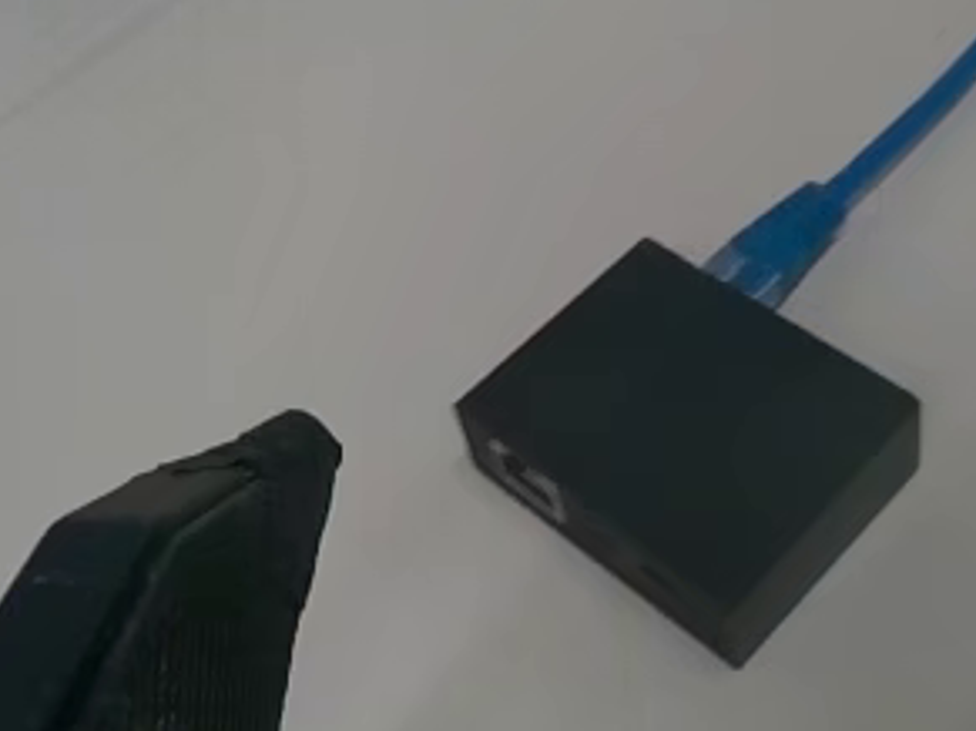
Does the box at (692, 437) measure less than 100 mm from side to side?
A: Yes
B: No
A
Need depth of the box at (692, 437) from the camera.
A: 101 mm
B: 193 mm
B
